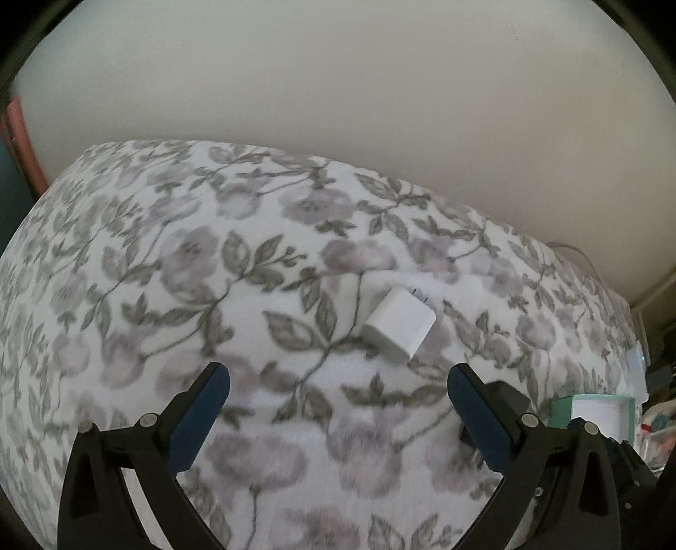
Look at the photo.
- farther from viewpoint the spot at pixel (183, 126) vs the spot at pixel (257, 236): The spot at pixel (183, 126).
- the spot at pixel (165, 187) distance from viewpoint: 25.1 centimetres.
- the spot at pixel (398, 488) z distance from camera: 13.9 centimetres.
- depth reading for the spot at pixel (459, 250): 25.2 centimetres.
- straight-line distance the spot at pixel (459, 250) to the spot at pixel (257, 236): 20.5 centimetres.
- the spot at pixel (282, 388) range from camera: 16.4 centimetres.
